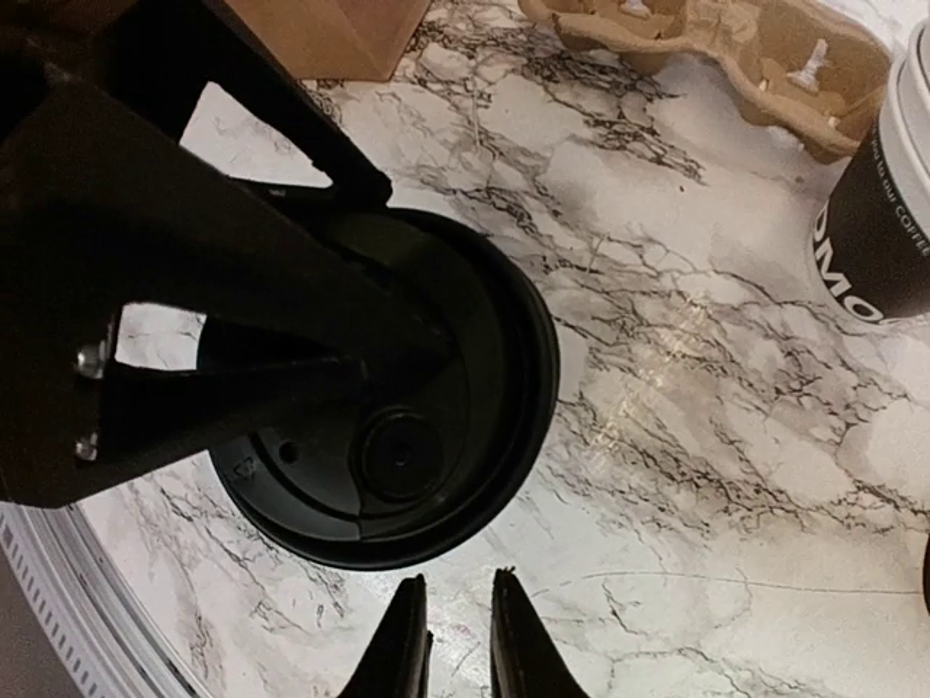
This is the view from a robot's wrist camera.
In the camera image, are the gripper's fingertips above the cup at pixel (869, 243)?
no

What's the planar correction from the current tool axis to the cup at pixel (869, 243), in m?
0.152 metres to the right, 0.061 metres up

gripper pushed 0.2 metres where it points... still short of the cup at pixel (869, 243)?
no

